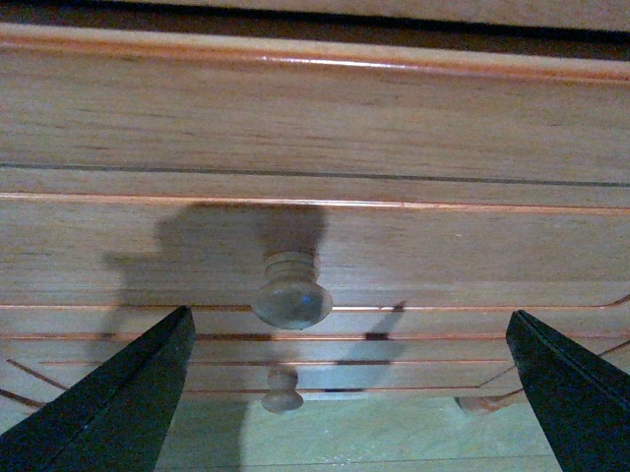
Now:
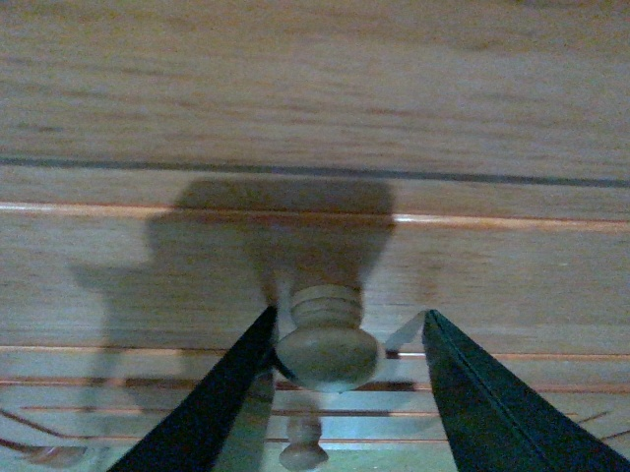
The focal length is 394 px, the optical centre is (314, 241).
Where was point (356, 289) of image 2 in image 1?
[312, 254]
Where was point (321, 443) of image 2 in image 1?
[298, 391]
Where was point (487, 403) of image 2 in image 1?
on the gripper
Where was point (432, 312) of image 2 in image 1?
on the gripper
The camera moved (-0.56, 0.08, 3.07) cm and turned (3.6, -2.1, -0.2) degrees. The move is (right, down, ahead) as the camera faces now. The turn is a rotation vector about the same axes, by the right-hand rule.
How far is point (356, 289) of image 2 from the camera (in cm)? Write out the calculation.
Same point in image 1: (312, 254)
Lens distortion: small
Corrected for the turn = (312, 254) rotated by (-3.6, 2.1, 0.2) degrees = (326, 279)
Parallax in x = 326 - 356 = -30 px
Pixels from centre = 326 - 314 = 12 px
Depth = (focal length × move right - pixels from centre × move ahead) / parallax = (394 × (-0.56) - 12 × 3.07) / (-30) = (-220.64 - 36.84) / (-30) = -257.48 / (-30) = 8.6 cm
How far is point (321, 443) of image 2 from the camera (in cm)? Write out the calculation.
Same point in image 1: (298, 391)
Lens distortion: small
Corrected for the turn = (298, 391) rotated by (-3.6, 2.1, 0.2) degrees = (312, 420)
Parallax in y = 420 - 443 = -23 px
Pixels from centre = 420 - 241 = 179 px
Depth = (focal length × move down - pixels from centre × move ahead) / parallax = (394 × 0.08 - 179 × 3.07) / (-23) = (31.52 - 549.53) / (-23) = -518.01 / (-23) = 22.5 cm
